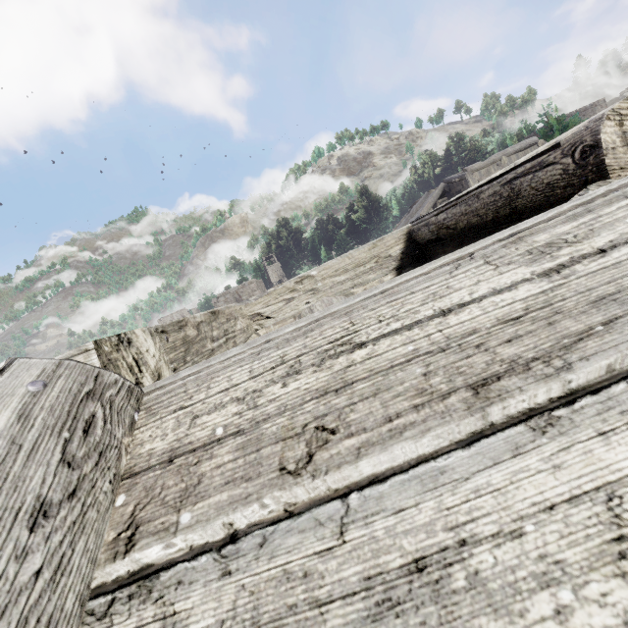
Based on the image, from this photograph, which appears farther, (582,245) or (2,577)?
(582,245)

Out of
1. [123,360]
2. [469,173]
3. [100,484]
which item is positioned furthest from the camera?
[469,173]

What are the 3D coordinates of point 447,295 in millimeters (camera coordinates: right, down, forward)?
(410, -56, 960)

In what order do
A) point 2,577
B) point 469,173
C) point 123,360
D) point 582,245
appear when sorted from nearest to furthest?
point 2,577 → point 582,245 → point 123,360 → point 469,173

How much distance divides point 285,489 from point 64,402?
0.67 meters

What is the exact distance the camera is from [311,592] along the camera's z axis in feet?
1.74

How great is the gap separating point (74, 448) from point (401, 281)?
1.07 m

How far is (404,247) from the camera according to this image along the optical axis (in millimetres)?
3523

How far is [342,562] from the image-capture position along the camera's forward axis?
546mm

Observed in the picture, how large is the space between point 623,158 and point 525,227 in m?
0.62

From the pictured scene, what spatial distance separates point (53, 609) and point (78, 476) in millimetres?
250

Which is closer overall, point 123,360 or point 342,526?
point 342,526

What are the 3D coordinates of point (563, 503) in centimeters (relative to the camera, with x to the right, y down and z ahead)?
(40, 30, 50)

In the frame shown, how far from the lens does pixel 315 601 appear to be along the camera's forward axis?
521 mm

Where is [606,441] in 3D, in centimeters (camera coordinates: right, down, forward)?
(51, 22, 55)

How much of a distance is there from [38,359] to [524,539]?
129 centimetres

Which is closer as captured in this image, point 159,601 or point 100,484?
point 159,601

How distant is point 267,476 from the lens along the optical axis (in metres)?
0.72

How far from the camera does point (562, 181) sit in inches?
57.5

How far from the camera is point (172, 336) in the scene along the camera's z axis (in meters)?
1.67

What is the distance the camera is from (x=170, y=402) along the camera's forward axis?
3.40ft

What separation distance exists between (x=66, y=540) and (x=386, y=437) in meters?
0.72

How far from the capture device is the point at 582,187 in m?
1.39
